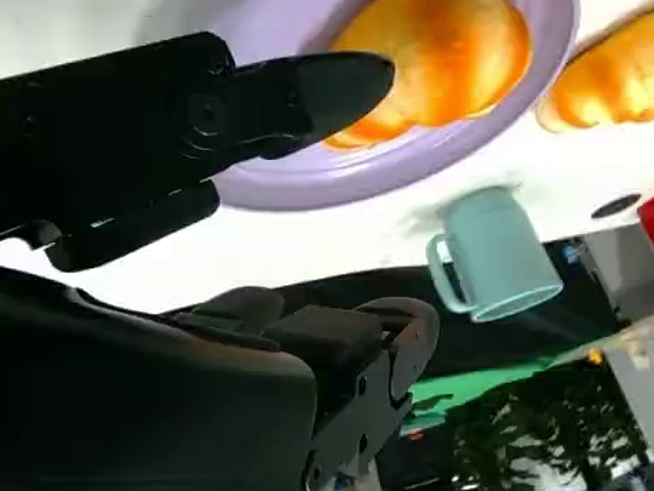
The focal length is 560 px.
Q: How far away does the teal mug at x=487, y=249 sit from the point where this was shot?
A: 446 mm
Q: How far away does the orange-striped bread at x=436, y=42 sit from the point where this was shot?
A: 209 mm
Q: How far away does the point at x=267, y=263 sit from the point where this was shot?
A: 478 mm
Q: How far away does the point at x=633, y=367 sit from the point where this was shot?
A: 2398 mm
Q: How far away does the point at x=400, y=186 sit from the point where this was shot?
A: 347 mm
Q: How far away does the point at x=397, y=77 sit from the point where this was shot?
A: 215 mm
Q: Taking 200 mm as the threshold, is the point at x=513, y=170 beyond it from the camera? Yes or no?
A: Yes
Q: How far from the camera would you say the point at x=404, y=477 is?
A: 2906 mm
